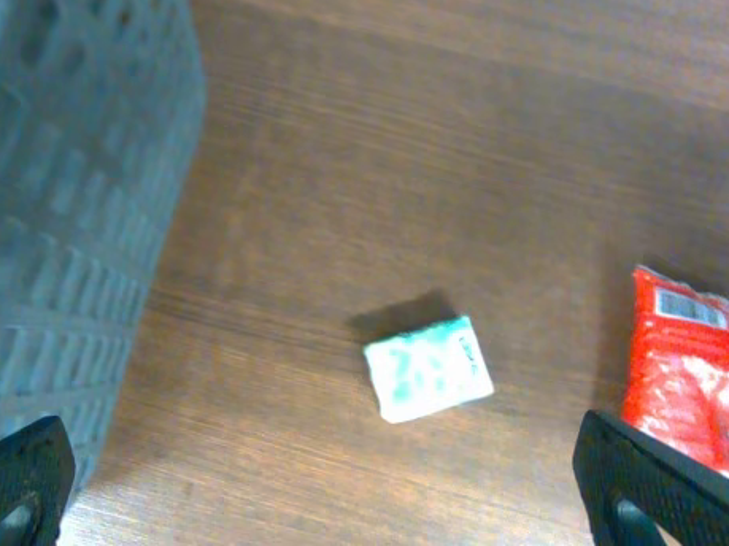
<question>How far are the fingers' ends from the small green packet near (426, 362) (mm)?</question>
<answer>260 mm</answer>
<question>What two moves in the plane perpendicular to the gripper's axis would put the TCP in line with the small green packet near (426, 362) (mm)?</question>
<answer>66 mm right and 140 mm down</answer>
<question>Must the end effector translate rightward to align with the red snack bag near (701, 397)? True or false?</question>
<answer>True</answer>
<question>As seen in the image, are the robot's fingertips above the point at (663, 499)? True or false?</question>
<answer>True</answer>
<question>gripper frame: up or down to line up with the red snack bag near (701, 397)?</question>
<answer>Down</answer>
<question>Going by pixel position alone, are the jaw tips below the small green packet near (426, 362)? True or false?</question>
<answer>True</answer>
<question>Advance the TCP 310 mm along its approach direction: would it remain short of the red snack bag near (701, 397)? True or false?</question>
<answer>False</answer>
